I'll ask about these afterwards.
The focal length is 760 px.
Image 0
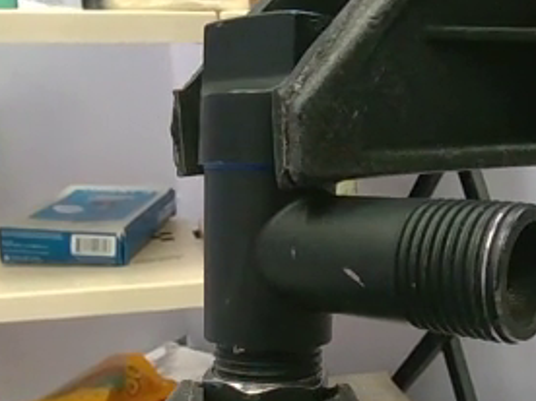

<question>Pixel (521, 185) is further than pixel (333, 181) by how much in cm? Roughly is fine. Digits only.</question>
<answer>71</answer>
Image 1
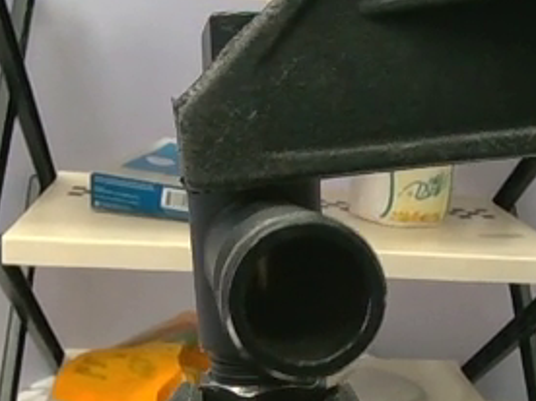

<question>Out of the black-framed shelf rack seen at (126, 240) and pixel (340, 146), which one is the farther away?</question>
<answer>black-framed shelf rack seen at (126, 240)</answer>
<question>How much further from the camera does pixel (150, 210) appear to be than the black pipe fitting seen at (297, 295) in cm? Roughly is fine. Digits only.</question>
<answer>56</answer>
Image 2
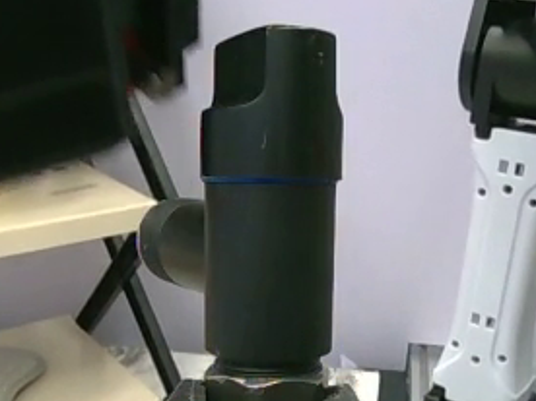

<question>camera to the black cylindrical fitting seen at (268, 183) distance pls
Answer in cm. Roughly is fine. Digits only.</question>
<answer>13</answer>
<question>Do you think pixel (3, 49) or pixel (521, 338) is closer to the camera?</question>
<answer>pixel (3, 49)</answer>
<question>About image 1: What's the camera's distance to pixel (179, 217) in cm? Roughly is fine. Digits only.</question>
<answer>66</answer>
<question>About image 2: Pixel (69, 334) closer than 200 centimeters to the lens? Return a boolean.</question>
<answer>true</answer>
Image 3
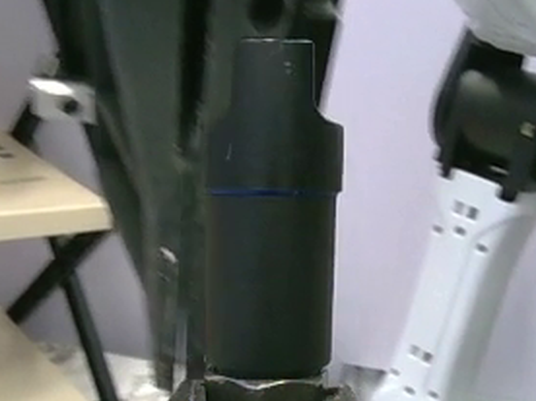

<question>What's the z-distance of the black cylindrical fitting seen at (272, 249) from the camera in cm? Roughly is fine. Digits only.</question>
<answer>13</answer>
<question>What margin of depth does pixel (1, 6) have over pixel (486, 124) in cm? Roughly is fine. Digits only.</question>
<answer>33</answer>
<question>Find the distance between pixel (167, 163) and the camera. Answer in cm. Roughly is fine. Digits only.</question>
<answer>16</answer>
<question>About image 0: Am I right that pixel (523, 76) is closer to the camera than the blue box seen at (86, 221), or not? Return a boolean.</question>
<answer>true</answer>
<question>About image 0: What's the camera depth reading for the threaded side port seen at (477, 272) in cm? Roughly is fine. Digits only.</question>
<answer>10</answer>
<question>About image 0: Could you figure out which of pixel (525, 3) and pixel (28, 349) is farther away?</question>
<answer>pixel (28, 349)</answer>
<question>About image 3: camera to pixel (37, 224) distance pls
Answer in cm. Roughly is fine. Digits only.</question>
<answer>61</answer>
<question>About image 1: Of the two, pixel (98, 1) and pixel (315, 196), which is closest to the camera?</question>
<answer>pixel (315, 196)</answer>
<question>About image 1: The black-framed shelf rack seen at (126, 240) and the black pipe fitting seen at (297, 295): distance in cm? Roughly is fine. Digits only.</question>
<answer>49</answer>
